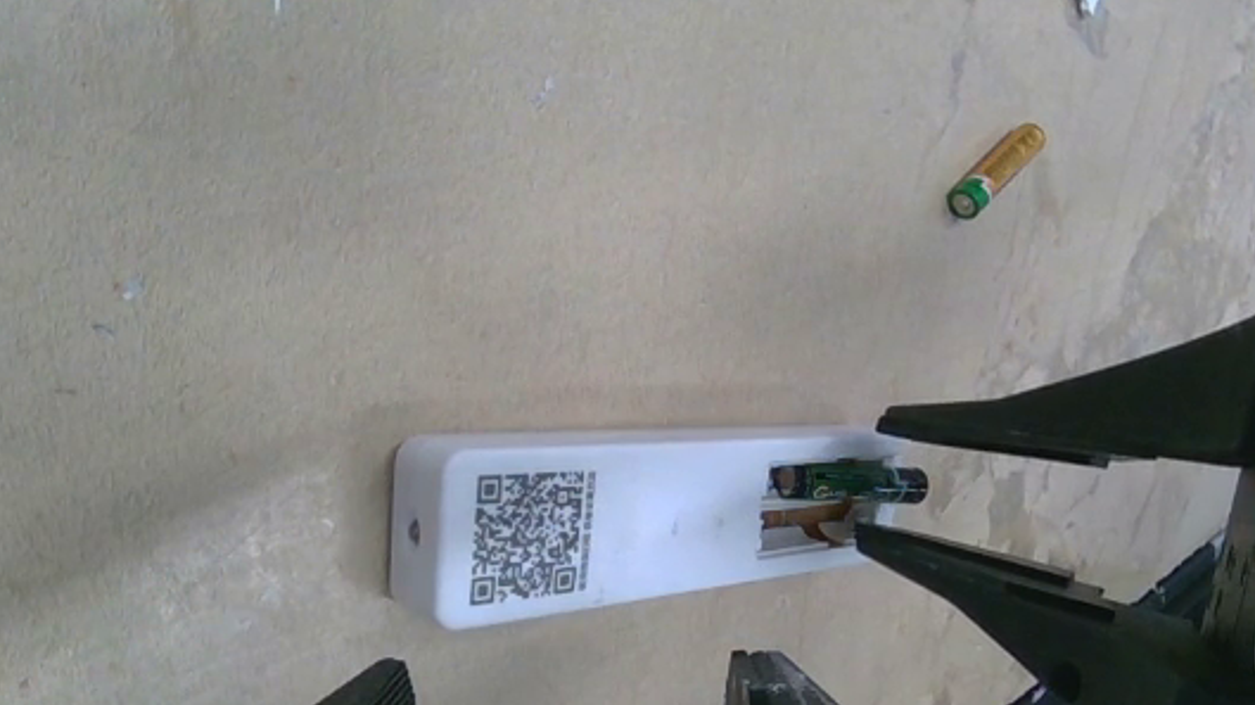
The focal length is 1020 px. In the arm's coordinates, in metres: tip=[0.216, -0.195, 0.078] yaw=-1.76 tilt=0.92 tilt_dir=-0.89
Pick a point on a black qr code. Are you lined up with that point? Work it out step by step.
Black qr code: pixel (534, 509)
Spot straight below the gripper: (374, 576)
Error right in the picture ≈ 0.026 m
Error up in the picture ≈ 0.012 m
Picture right, in the arm's axes = (cos(yaw), sin(yaw)) = (cos(-1.76), sin(-1.76)) = (-0.188, -0.982)
Picture up, in the arm's axes = (-sin(yaw), cos(yaw)) = (0.982, -0.188)
Move = error right × picture right + error up × picture up = 0.026 × (-0.188, -0.982) + 0.012 × (0.982, -0.188) = (0.007, -0.028) m
Target = tip + move = (0.216, -0.195) + (0.007, -0.028) = (0.223, -0.223) m
Distance to move = √(0.007² + (-0.028)²) = 0.029 m
Lined up (within 0.02 m)? 0.029 ≥ 0.02, so no
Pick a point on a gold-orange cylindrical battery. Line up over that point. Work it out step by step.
Gold-orange cylindrical battery: pixel (1016, 148)
Spot straight below the gripper: (374, 576)
Error right in the picture ≈ 0.215 m
Error up in the picture ≈ 0.101 m
Picture right, in the arm's axes = (cos(yaw), sin(yaw)) = (cos(-1.76), sin(-1.76)) = (-0.188, -0.982)
Picture up, in the arm's axes = (-sin(yaw), cos(yaw)) = (0.982, -0.188)
Move = error right × picture right + error up × picture up = 0.215 × (-0.188, -0.982) + 0.101 × (0.982, -0.188) = (0.059, -0.230) m
Target = tip + move = (0.216, -0.195) + (0.059, -0.230) = (0.275, -0.425) m
Distance to move = √(0.059² + (-0.230)²) = 0.237 m
Lined up to begin with (within 0.02 m)? 0.237 ≥ 0.02, so no
